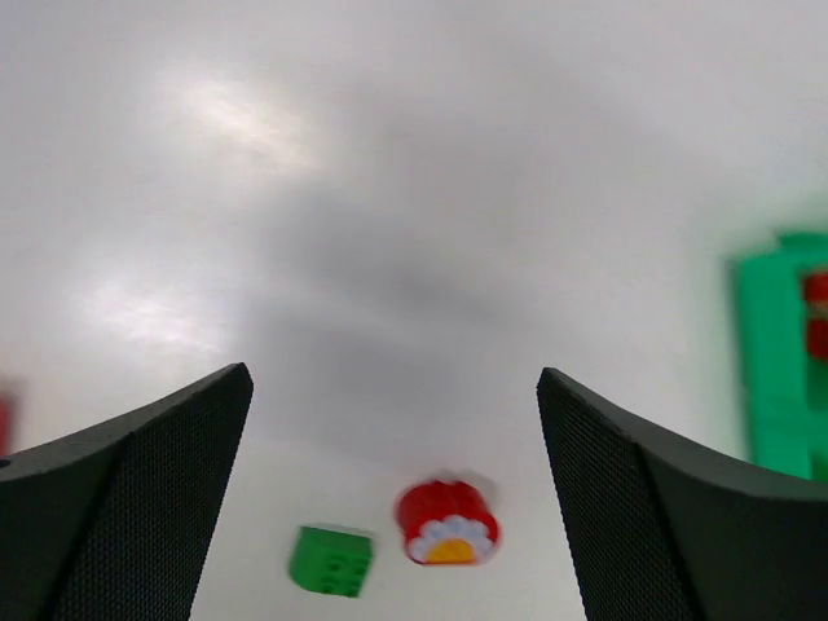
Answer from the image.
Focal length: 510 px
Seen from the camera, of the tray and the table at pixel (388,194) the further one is the tray.
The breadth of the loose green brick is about 4.8 centimeters.
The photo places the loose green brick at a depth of 30.7 centimeters.
